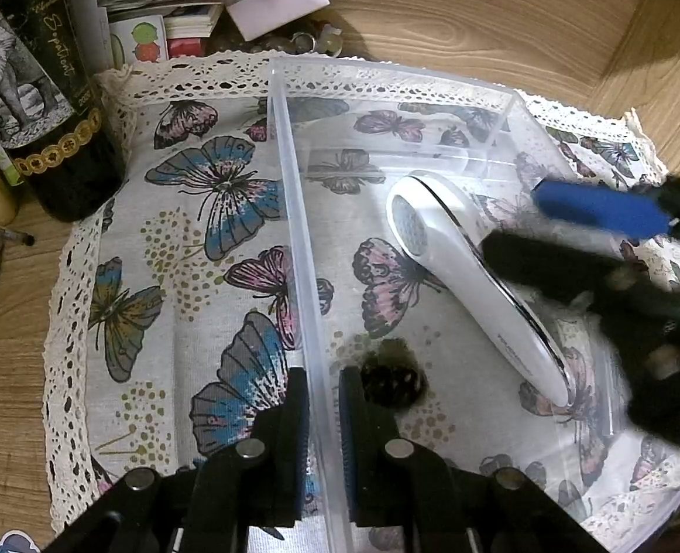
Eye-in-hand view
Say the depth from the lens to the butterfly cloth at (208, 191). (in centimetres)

Roughly 20 centimetres.

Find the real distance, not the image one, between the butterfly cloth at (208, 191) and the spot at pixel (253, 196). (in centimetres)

Roughly 3 centimetres.

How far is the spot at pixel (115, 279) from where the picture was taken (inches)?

Roughly 7 inches.

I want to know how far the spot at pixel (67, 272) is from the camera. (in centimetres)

Roughly 17 centimetres.

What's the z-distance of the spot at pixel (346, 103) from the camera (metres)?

Roughly 0.19 metres.

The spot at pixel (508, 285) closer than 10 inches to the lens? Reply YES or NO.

YES.

